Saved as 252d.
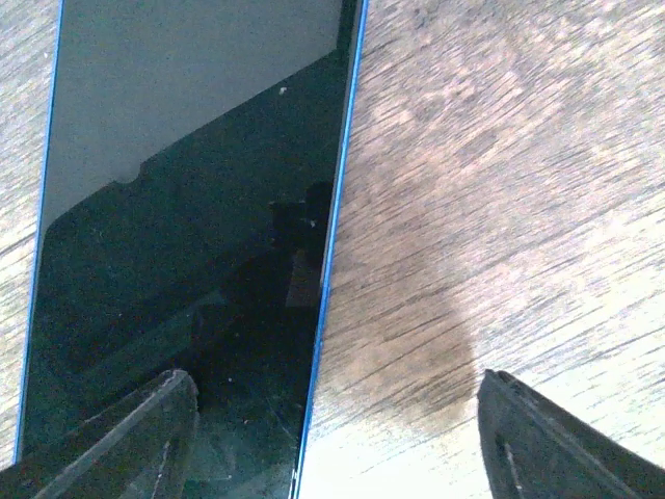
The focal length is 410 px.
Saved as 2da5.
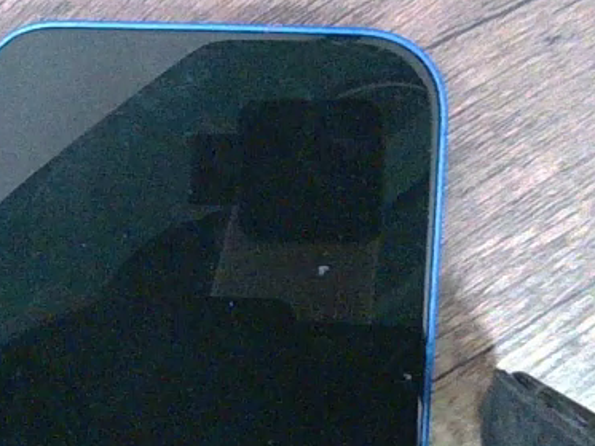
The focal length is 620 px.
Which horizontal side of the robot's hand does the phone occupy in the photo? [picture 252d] left
